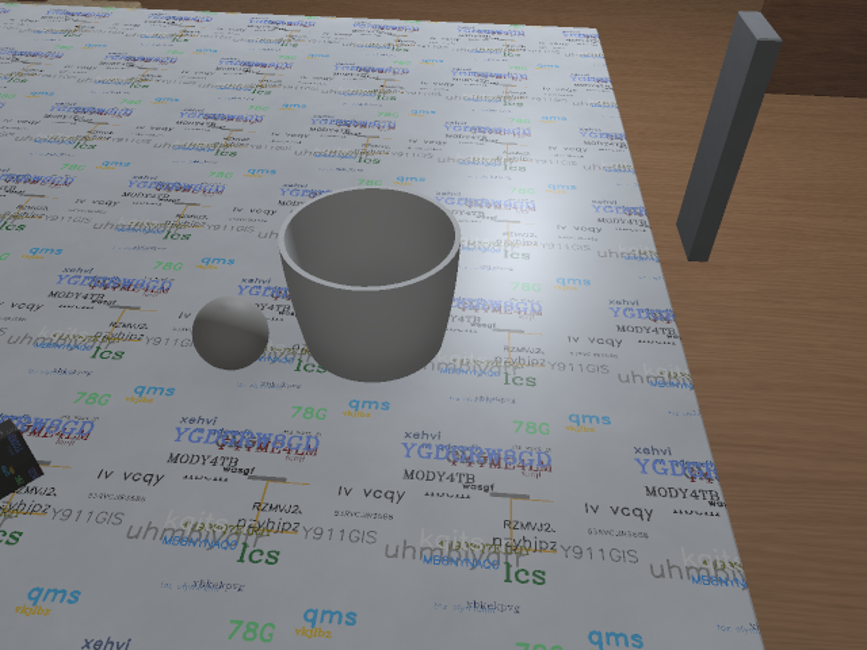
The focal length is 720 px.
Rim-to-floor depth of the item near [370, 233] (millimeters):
95
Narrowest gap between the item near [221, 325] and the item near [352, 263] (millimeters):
22
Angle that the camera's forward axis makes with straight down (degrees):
48
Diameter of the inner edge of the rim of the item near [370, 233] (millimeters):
125
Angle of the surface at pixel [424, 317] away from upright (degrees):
5
